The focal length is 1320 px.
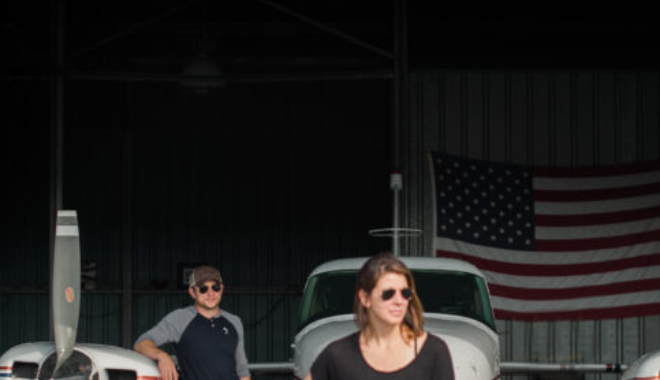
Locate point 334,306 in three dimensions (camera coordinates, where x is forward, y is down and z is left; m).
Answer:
(9.92, 0.88, -0.03)

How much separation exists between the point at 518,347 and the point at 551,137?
9.59 ft

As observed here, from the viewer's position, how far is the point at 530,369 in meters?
12.2

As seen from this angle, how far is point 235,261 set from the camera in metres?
23.7

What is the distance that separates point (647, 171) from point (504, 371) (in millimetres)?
6504

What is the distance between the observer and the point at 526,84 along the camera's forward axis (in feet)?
59.6

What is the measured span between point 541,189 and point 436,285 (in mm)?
7271

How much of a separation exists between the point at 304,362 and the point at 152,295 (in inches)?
586

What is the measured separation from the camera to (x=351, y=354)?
485 centimetres

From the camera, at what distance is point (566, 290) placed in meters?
17.0

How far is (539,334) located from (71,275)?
1015cm

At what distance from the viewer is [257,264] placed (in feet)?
77.5

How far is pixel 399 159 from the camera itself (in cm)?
1444

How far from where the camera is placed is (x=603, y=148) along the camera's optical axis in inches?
716

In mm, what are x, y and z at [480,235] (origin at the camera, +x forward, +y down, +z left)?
(16772, 581, -1909)

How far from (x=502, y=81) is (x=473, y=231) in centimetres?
247

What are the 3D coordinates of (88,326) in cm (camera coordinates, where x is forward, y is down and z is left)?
(2341, 241, 429)

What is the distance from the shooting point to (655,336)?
17.5 metres
